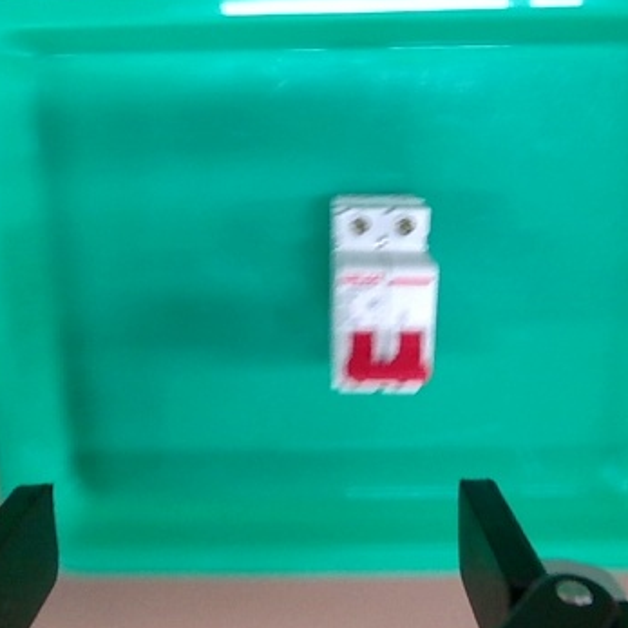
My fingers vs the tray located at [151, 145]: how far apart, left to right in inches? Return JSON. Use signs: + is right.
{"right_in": -2.1}
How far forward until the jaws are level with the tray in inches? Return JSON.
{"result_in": 6.2}
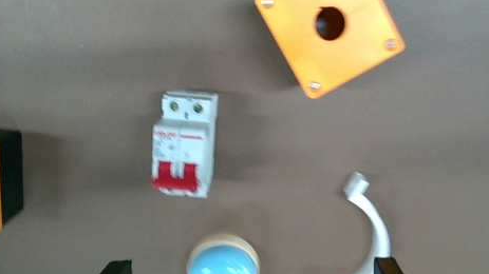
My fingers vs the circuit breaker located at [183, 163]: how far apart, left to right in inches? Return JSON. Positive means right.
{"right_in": -2.2}
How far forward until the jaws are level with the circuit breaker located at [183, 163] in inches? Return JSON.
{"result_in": 5.0}
